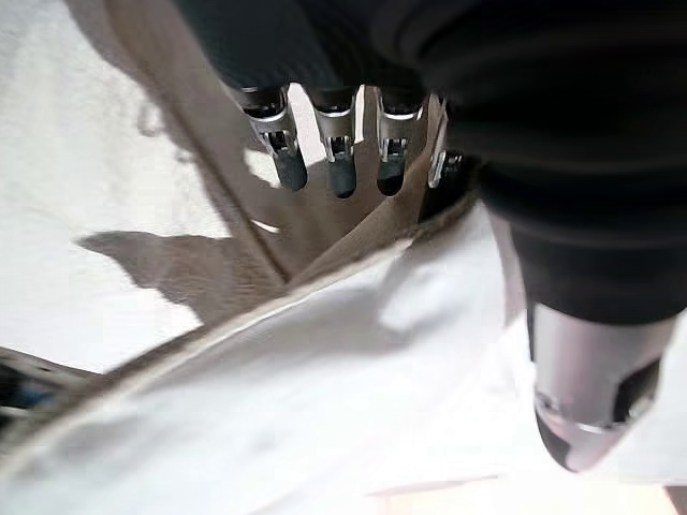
Query: Check if pixel (x=175, y=246) is closer to camera than pixel (x=288, y=60). Yes or no?
Result: No.
Query: What is the distance between the camera and pixel (x=266, y=217)? Round it.
Result: 0.34m.
Query: Nearer to camera: pixel (x=516, y=236), or pixel (x=292, y=150)?
Result: Pixel (x=516, y=236).
Query: Is pixel (x=646, y=280) nearer to the point the photo was taken from than pixel (x=133, y=85)? Yes or no?
Result: Yes.
